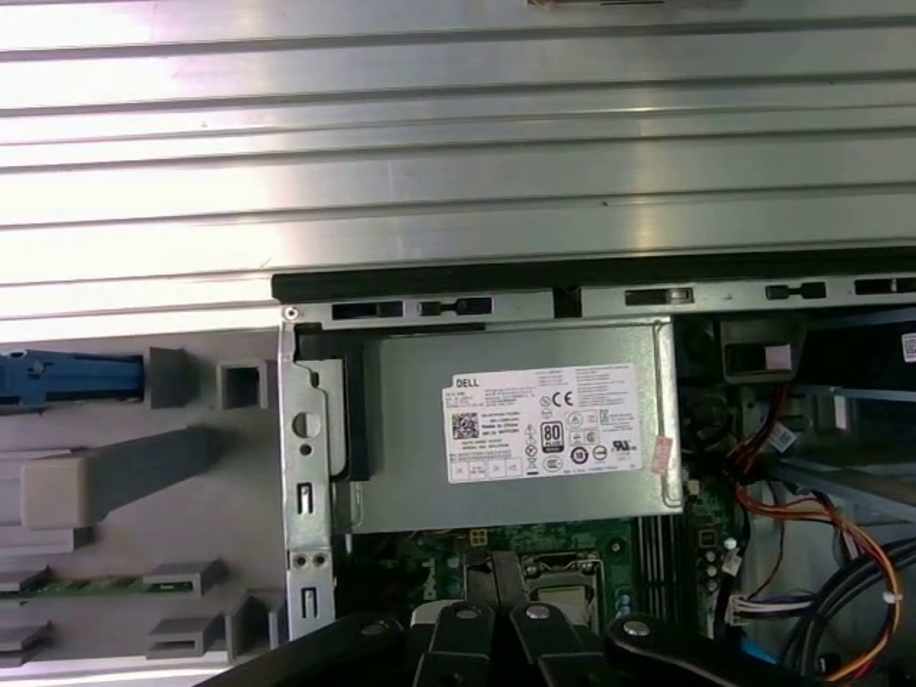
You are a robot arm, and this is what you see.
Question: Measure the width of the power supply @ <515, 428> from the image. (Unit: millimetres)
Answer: Approximately 76 mm.

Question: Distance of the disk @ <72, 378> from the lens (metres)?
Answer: Approximately 0.274 m.

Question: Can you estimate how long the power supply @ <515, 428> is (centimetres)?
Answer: around 12.1 cm

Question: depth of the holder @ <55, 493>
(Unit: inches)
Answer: It's roughly 9.1 in from the lens.

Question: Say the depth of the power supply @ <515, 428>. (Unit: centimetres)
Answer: Roughly 22.3 cm.

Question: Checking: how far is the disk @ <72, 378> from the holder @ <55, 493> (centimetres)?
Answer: Approximately 6.7 cm.

